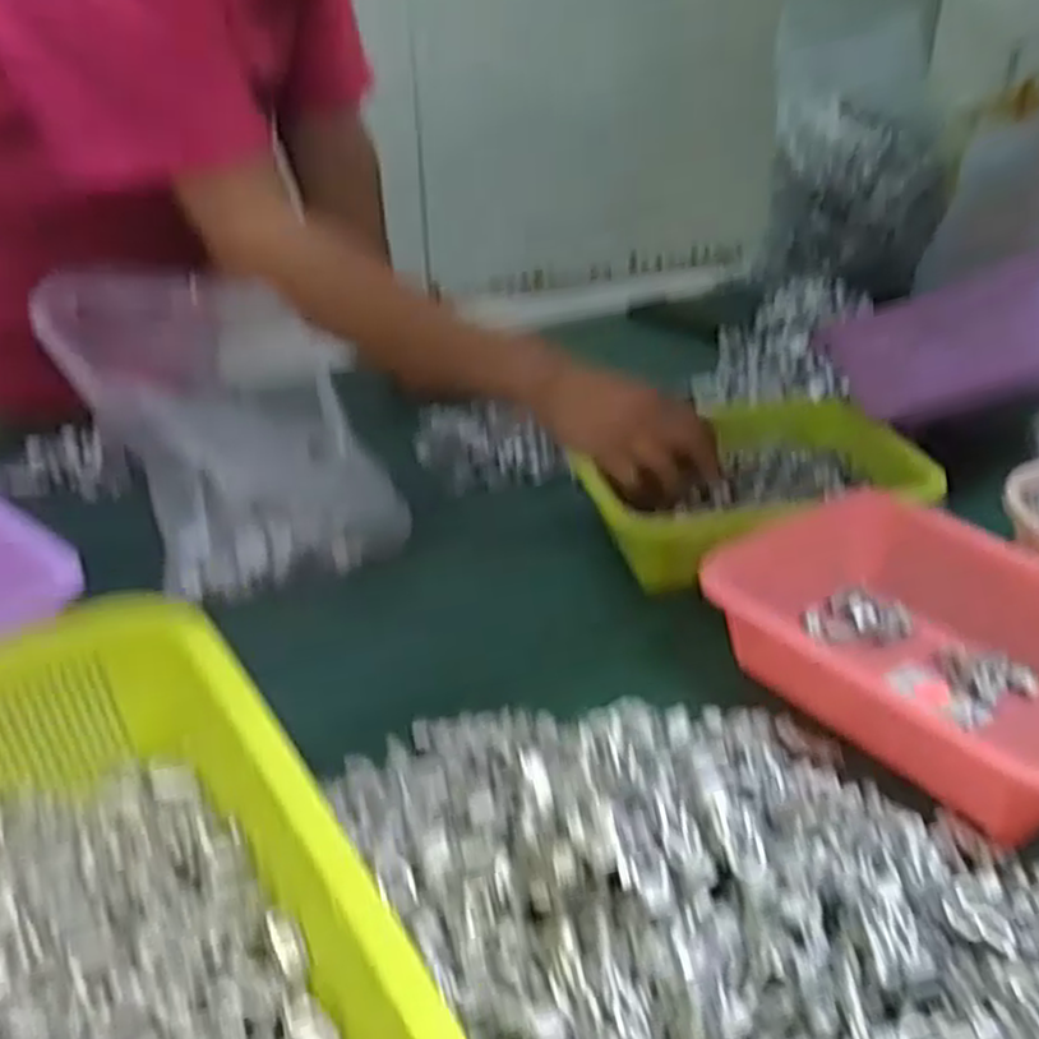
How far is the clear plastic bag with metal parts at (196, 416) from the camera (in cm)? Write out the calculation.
Opposite edges: (79, 271), (245, 598)
Physical size ≈ 26.3 cm
Size in pixels = √((245 - 79)² + (598 - 271)²) = 367 px
Focal length ≈ 1020 px
Depth = focal length · physical size / size in pixels = 1020 · 26.3 / 367 = 73.1 cm
